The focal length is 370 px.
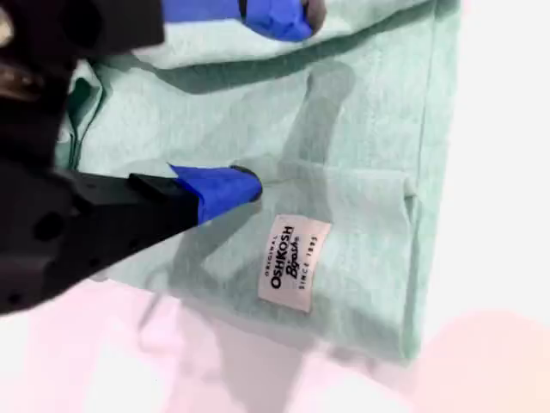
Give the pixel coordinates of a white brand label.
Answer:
(294, 262)

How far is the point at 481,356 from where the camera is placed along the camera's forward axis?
9.1cm

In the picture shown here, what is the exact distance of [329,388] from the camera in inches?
4.47

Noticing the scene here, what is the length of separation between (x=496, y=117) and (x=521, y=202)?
0.023 meters

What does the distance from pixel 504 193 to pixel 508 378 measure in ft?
0.154

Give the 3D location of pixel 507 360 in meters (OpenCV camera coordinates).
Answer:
(0.049, 0.041, 0.088)

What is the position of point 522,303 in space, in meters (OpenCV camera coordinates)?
(0.052, 0.026, 0.086)

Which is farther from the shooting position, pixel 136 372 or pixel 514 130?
pixel 136 372

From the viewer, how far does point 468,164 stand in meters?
0.094

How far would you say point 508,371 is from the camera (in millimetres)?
87

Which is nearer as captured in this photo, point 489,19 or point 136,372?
point 489,19

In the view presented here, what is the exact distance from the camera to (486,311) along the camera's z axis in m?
0.091

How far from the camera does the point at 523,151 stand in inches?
3.48

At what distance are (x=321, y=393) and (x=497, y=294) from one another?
6.2 centimetres

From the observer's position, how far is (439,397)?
0.096 metres

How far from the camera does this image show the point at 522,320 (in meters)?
0.086

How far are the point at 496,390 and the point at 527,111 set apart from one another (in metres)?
0.072
